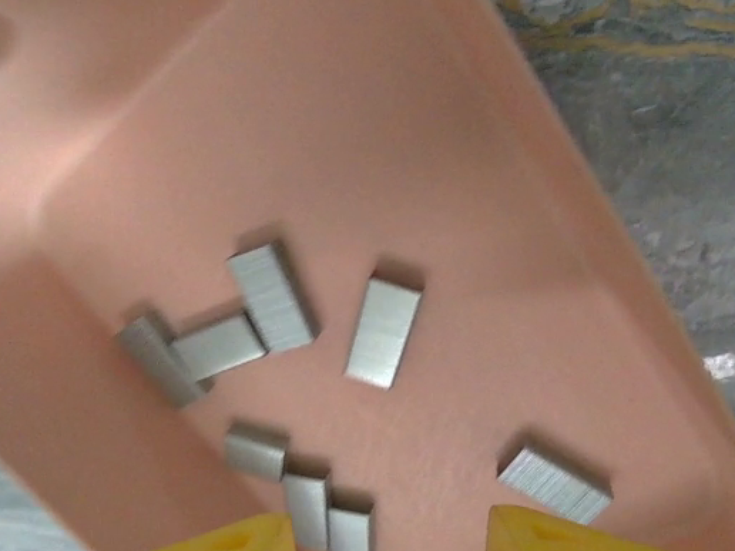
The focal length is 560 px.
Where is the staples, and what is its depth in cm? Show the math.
Position in the image: (383, 332)
Opposite edges: (358, 326), (406, 341)
Apparent size = sqrt((406 - 358)**2 + (341 - 326)**2) = 50 px
Real size ~ 1.2 cm
Depth = focal length * real size / apparent size = 560 * 1.2 / 50 = 13.4 cm
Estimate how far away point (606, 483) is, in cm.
14.1
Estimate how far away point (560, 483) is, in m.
0.14
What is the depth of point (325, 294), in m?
0.14
